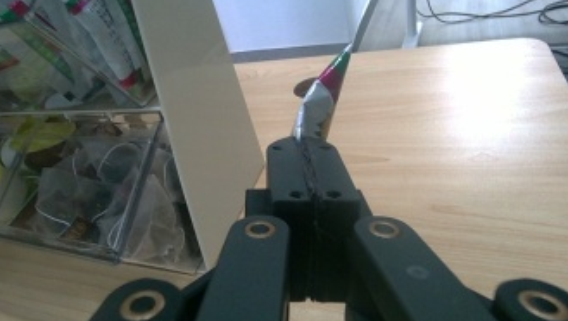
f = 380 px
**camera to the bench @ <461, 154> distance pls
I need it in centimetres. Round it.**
around 32 cm

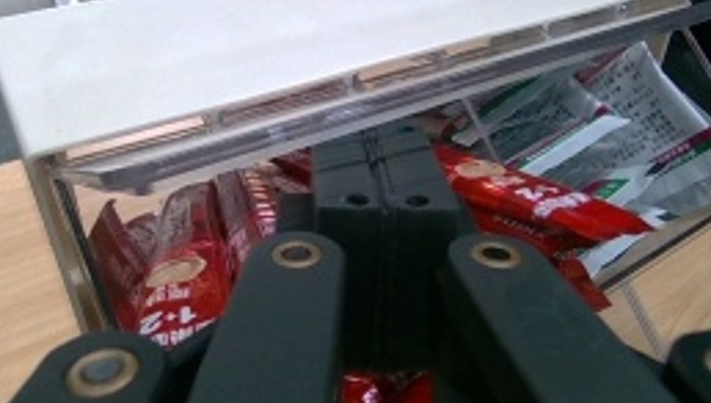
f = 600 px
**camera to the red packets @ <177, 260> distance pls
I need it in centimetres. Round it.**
around 16 cm

